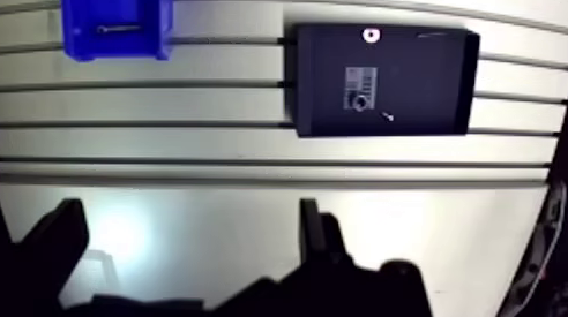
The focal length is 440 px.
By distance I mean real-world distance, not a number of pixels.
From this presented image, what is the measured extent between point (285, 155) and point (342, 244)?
0.400 meters

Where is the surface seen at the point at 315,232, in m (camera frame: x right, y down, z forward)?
(0.010, 0.024, 0.140)

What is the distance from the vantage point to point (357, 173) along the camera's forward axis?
55.9 cm

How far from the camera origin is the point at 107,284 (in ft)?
1.975

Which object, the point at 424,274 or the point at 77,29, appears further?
the point at 424,274

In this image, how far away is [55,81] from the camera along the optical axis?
18.62 inches

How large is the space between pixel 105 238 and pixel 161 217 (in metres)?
0.093

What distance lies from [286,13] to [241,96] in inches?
4.25

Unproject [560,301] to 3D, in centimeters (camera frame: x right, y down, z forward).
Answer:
(152.6, 78.2, 199.5)

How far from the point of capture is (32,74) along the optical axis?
1.531 ft

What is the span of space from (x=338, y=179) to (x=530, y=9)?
332 mm

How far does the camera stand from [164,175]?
54.0 cm

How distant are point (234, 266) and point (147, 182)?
0.567 ft

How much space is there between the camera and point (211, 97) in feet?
1.640

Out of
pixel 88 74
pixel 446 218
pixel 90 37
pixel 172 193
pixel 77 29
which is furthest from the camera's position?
pixel 446 218

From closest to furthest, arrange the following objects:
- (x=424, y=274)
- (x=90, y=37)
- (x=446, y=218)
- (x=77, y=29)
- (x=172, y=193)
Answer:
(x=77, y=29) < (x=90, y=37) < (x=172, y=193) < (x=446, y=218) < (x=424, y=274)

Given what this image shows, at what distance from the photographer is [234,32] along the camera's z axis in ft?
1.532

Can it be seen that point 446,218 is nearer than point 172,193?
No

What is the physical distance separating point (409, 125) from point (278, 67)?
173 millimetres

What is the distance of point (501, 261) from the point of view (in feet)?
2.082

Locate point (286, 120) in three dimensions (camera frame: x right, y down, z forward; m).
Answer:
(0.003, -0.044, 0.518)

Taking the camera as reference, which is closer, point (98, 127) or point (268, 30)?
point (268, 30)

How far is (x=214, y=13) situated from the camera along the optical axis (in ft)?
1.496
